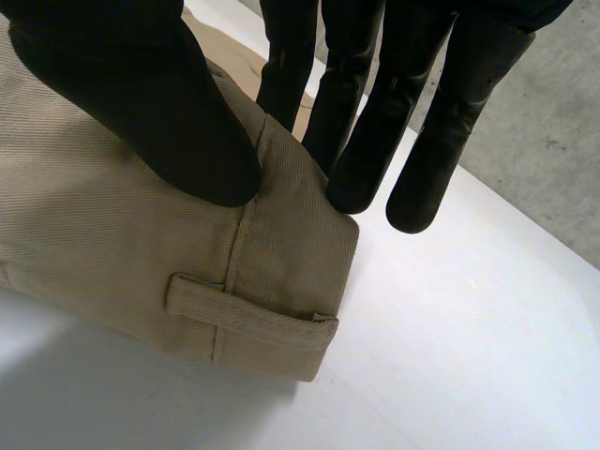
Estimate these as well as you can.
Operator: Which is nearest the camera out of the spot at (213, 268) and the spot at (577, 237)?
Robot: Of the spot at (213, 268) and the spot at (577, 237), the one in front from the camera's view is the spot at (213, 268).
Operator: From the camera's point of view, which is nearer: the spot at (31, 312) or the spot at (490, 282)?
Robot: Of the spot at (31, 312) and the spot at (490, 282), the camera is closer to the spot at (31, 312).
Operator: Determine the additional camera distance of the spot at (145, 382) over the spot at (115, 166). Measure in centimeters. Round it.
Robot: From the viewpoint, the spot at (145, 382) is farther than the spot at (115, 166) by approximately 2 cm.
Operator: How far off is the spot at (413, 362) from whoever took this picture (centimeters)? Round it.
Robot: The camera is separated from the spot at (413, 362) by 21 cm.
